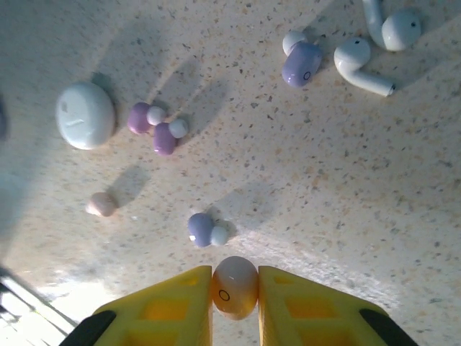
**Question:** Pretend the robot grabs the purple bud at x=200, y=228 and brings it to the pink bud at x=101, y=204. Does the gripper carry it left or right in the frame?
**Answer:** Left.

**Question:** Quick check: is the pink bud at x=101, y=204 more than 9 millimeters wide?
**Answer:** Yes.

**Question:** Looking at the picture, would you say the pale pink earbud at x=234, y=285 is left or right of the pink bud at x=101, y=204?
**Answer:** Right.

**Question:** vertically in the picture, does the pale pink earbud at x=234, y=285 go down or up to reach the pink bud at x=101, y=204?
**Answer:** Up.

